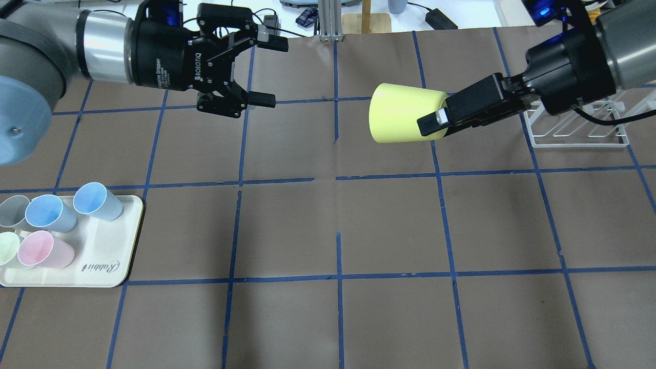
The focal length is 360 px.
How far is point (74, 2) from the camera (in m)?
1.31
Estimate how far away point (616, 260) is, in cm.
77.0
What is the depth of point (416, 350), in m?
0.72
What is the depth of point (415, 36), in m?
1.06
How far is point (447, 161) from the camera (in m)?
0.89
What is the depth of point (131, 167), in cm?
93.2
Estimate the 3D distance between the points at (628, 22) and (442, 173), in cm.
58.6
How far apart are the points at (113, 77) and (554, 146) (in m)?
0.94
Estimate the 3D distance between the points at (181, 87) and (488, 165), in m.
0.72
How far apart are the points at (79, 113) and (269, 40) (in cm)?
86.6
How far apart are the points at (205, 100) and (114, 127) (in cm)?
66.5
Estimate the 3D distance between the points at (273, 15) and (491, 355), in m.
1.16
